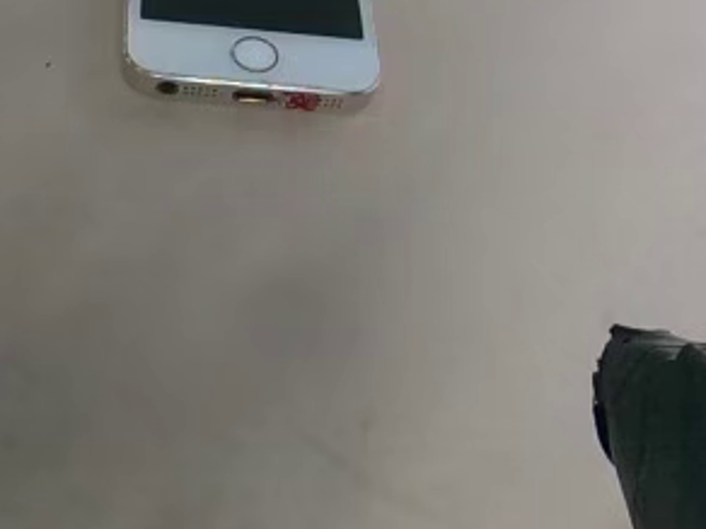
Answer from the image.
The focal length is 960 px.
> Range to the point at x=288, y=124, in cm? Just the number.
20
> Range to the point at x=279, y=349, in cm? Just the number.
17
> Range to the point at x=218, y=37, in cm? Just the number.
20
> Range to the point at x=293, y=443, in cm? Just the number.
16
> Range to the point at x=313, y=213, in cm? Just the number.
19
